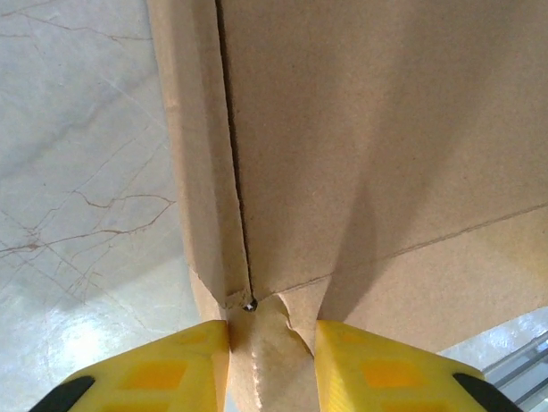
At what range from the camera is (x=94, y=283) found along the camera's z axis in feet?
0.35

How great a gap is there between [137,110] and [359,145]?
0.07 metres

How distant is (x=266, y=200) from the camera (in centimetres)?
7.6

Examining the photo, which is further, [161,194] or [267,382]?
[161,194]

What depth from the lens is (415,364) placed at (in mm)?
68

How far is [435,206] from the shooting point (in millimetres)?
97

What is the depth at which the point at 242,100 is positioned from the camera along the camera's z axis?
7.0 cm

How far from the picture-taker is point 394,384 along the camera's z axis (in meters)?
0.06

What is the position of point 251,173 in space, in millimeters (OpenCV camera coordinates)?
(-5, -7, 74)

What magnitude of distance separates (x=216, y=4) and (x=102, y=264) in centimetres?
8.2

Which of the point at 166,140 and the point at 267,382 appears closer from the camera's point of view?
the point at 267,382

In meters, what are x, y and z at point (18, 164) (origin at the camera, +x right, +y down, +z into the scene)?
(-0.069, -0.011, 0.093)

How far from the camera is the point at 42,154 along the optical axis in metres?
0.10

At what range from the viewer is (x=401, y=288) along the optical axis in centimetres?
9.9

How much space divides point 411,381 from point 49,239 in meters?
0.10

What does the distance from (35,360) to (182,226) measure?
0.06m

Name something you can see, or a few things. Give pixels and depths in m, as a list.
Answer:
- box (362,143): 0.083 m

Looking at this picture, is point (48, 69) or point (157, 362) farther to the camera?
point (48, 69)
